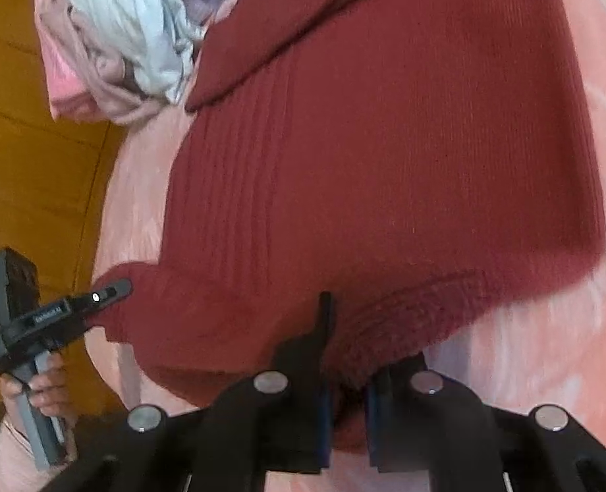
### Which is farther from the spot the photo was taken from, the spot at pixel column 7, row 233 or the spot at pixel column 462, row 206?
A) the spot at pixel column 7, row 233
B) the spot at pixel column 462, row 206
A

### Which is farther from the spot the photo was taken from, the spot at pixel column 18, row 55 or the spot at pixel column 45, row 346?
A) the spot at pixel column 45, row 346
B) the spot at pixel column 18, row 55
B

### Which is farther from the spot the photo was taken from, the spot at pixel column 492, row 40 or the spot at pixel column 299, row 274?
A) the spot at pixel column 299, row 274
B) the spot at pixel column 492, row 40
A

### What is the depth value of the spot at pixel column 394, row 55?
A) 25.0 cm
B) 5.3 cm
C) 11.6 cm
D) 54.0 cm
A

